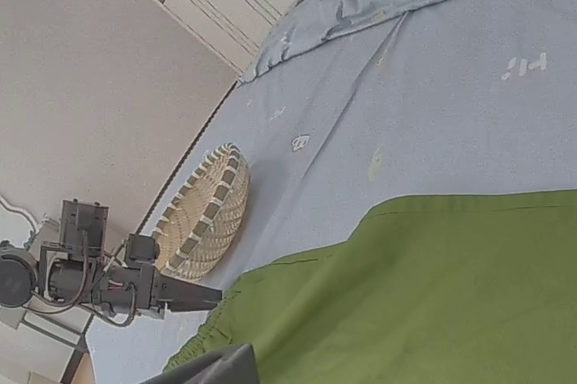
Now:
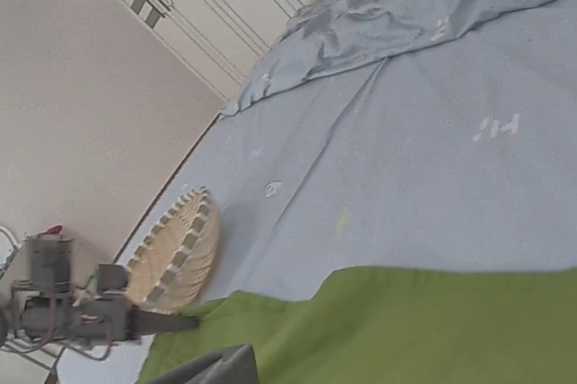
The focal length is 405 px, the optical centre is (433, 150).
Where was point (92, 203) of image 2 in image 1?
[110, 180]
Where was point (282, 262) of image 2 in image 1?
[315, 208]
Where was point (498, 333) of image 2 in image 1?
[540, 247]
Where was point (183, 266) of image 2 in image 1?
[215, 217]
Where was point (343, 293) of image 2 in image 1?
[381, 227]
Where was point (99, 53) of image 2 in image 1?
[110, 32]
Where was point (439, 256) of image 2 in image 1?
[476, 185]
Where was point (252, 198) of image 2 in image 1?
[279, 153]
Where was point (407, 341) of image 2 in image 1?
[449, 263]
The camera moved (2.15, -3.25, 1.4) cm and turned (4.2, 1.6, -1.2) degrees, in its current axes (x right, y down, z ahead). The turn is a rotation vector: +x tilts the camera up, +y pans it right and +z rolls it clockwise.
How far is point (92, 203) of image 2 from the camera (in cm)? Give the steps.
Match in image 1: (110, 180)
Lens distortion: too large to triangulate
Depth ≈ 243.4 cm
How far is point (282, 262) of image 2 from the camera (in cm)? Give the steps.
Match in image 1: (315, 208)
Lens distortion: too large to triangulate
Depth ≈ 46.7 cm
